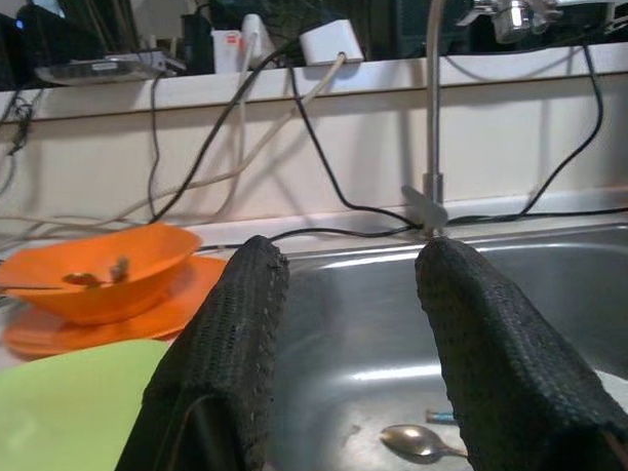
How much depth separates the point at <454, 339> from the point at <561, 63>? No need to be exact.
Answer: ~45 centimetres
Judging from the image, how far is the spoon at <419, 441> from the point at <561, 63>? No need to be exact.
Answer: ~51 centimetres
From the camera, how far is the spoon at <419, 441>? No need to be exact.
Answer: ~46 centimetres
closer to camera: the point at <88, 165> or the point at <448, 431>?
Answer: the point at <448, 431>
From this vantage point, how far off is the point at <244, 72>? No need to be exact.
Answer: ~51 centimetres
